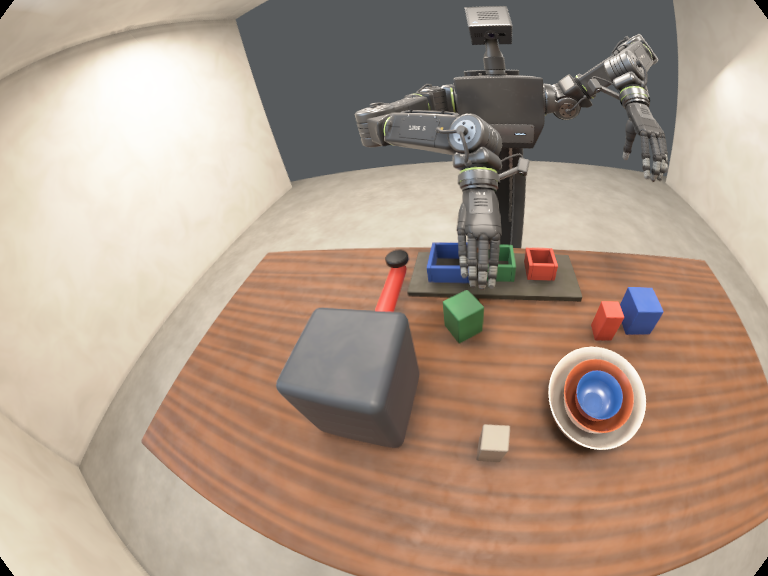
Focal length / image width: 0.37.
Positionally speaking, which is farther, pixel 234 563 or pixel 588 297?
pixel 234 563

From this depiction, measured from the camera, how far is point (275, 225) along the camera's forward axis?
3.197 m

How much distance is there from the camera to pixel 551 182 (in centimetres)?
268.1

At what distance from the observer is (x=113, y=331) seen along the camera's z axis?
5.540 feet

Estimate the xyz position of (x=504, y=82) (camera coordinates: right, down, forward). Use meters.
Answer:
(0.340, -0.579, 0.598)

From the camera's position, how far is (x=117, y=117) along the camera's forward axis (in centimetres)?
141.9

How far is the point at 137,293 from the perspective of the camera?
195.5cm

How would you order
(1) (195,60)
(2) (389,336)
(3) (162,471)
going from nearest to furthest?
(2) (389,336), (3) (162,471), (1) (195,60)

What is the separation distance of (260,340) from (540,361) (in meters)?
0.647

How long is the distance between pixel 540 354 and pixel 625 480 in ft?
0.982

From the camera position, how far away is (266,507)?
1.177 ft

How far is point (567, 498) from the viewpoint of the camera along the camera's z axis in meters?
0.279

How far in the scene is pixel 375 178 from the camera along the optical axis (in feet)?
11.882

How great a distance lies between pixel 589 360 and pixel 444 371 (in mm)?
271

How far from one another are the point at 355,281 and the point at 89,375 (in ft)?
8.726

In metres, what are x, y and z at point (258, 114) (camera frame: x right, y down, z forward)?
(-1.803, -2.493, 3.252)

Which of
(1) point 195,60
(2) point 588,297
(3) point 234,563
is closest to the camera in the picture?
(2) point 588,297

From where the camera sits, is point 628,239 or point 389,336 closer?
point 389,336

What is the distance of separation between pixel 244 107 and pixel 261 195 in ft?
4.320

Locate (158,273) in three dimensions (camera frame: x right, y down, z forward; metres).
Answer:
(-2.243, -0.144, 2.184)

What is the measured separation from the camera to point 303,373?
13.89 inches

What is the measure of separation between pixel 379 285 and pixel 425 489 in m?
0.497

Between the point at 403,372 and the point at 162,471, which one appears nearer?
the point at 403,372
